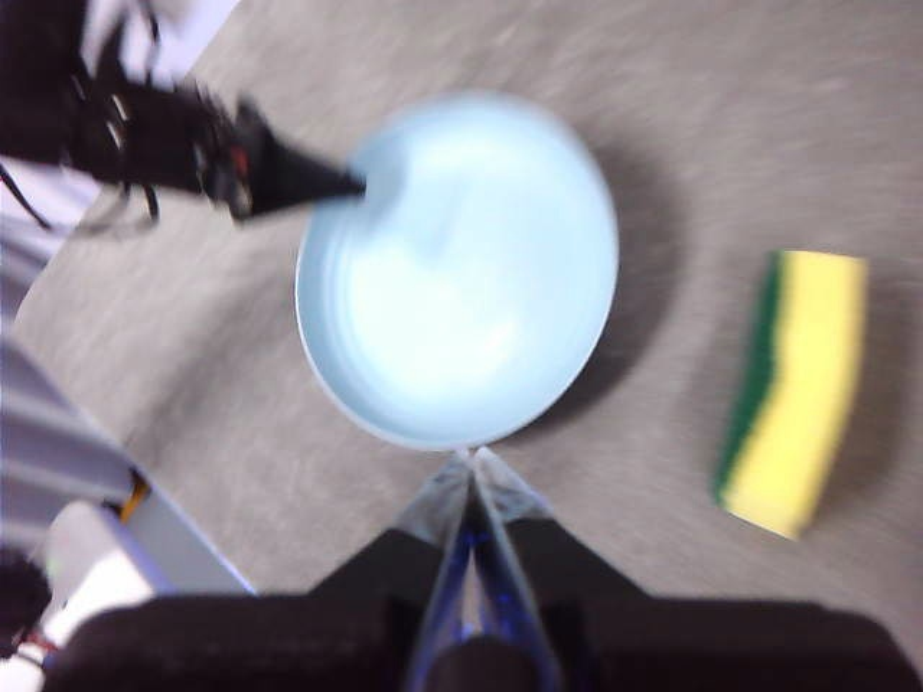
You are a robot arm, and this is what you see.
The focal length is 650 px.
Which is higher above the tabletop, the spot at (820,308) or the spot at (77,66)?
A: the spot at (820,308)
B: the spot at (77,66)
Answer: B: the spot at (77,66)
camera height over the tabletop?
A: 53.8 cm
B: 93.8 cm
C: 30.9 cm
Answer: C: 30.9 cm
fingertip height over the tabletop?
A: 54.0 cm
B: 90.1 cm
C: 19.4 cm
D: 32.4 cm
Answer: C: 19.4 cm
